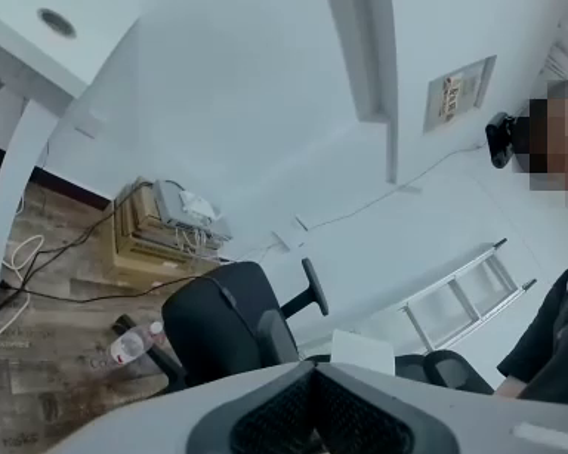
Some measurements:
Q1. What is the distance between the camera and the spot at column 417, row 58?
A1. ~30.3 inches

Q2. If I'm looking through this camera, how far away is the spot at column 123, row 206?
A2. ~35.1 inches

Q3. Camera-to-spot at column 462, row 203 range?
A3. ~56.3 inches

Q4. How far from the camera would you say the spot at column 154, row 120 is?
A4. ~31.2 inches

